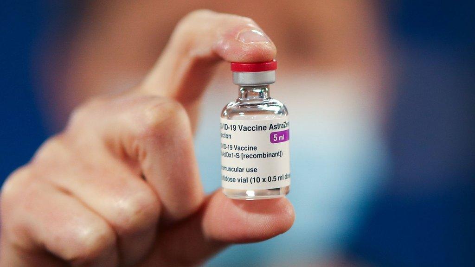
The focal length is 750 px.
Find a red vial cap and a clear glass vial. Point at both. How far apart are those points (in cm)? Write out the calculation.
Red vial cap: at (253, 66), depth ≈ 21.5 cm
Clear glass vial: at (255, 111), depth ≈ 22.3 cm
Offset across the image ≈ 1.2 cm
Depth offset = 22.3 − 21.5 = 0.8 cm
Straight-line distance = √(offset across the image² + depth offset²) = √(1.2² + 0.8²) = 1.4 cm
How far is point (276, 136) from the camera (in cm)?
21.6
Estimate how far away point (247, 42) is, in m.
0.216
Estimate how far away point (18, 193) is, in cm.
25.4
